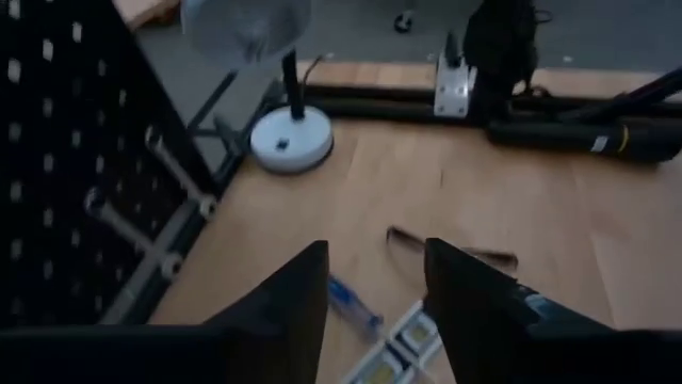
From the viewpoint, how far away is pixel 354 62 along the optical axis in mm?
703

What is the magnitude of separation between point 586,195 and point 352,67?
18.22 inches

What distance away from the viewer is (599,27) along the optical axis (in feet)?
7.445

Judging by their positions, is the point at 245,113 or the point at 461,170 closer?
the point at 461,170

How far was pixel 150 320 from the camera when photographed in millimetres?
383

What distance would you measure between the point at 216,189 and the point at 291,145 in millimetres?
124

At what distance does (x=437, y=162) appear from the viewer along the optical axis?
502 mm

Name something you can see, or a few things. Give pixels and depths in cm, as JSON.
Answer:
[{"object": "screwdriver", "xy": [352, 305], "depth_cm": 35.9}]

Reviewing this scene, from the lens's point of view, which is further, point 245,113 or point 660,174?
point 245,113

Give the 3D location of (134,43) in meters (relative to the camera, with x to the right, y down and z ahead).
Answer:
(-0.213, -0.155, 0.348)

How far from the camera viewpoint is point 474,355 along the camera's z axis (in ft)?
0.242

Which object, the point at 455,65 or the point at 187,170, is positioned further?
the point at 455,65

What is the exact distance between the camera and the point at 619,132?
0.454 meters

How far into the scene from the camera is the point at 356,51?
232.4cm

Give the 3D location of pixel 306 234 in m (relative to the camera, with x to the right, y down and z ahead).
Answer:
(-0.047, 0.050, 0.441)

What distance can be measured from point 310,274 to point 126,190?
1.173 feet

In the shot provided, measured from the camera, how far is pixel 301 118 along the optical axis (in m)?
0.548

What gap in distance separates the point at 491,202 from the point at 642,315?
185 millimetres
